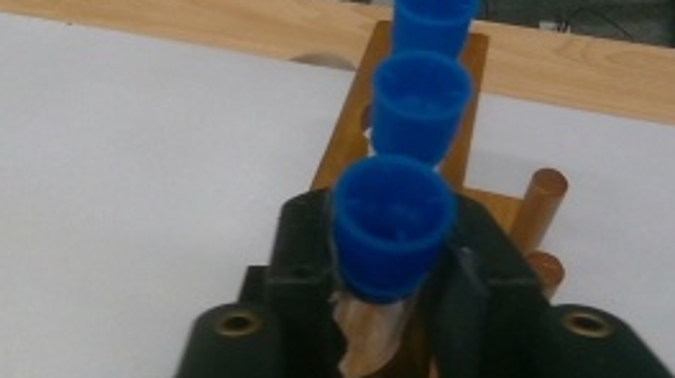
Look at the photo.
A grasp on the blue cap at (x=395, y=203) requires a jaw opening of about 15 millimeters.
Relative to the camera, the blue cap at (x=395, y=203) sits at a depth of 74 millimeters.
